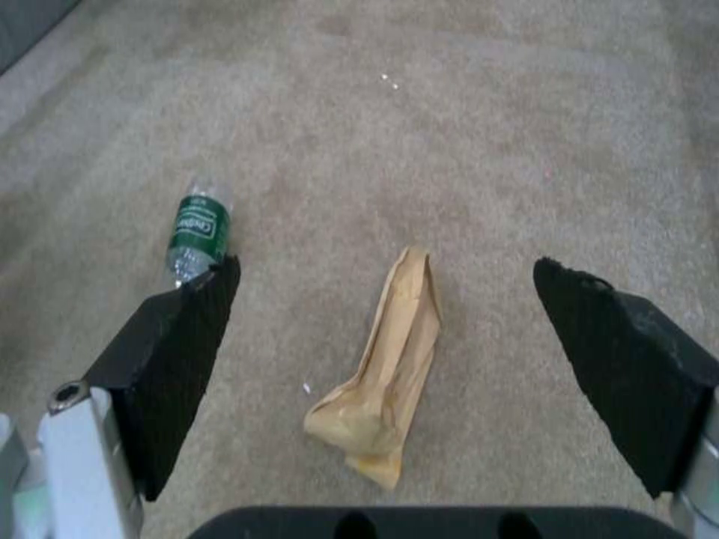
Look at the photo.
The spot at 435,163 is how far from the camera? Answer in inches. 19.3 inches
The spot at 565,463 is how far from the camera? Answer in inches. 12.2 inches
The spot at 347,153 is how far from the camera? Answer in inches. 20.1 inches
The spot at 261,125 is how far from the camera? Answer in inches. 21.8 inches
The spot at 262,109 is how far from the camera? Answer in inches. 22.5 inches
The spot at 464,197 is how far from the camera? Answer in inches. 18.0 inches
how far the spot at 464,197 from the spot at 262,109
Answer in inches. 13.0 inches
